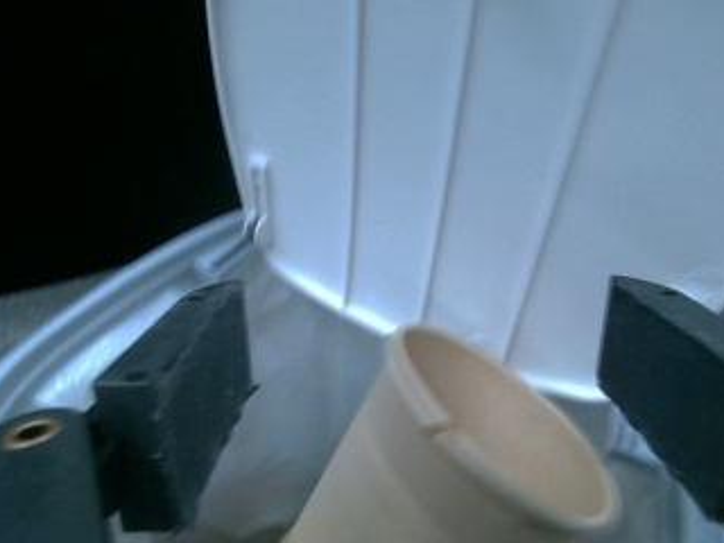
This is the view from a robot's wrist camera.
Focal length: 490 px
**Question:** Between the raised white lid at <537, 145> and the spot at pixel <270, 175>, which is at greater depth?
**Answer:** the spot at pixel <270, 175>

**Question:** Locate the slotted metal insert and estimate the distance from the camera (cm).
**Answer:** no slotted metal insert in view

